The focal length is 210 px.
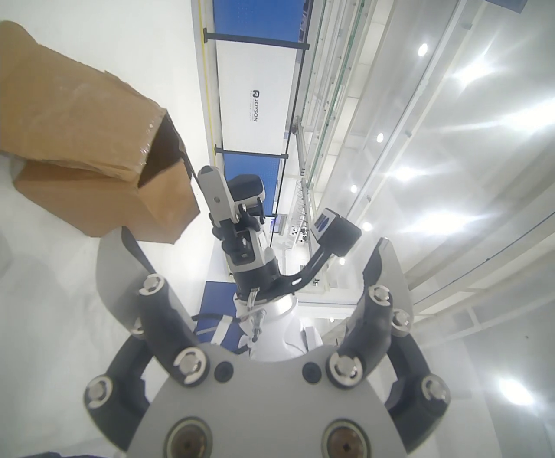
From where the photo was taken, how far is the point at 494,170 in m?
3.31

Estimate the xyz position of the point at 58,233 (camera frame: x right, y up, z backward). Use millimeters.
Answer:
(-164, -4, -152)

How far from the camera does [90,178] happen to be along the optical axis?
0.12 m

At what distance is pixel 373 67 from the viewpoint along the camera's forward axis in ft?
15.09

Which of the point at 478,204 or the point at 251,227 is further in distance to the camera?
the point at 478,204

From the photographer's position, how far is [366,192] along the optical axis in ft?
17.92

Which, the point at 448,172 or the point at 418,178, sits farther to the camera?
the point at 418,178

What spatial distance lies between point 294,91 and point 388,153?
9.972ft

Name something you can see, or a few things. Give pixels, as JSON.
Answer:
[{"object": "carton", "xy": [77, 129]}]

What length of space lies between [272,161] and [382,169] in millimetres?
3045

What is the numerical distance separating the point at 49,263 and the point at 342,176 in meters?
6.92

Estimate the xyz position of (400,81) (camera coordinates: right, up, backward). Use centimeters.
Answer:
(267.3, 302.0, -404.6)

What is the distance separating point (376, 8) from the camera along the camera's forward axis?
13.174 feet

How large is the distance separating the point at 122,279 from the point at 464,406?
19.061 feet

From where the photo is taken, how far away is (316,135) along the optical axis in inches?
251.29

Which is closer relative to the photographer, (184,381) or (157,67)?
(184,381)

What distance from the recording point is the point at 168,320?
0.234ft

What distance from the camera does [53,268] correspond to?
0.489ft
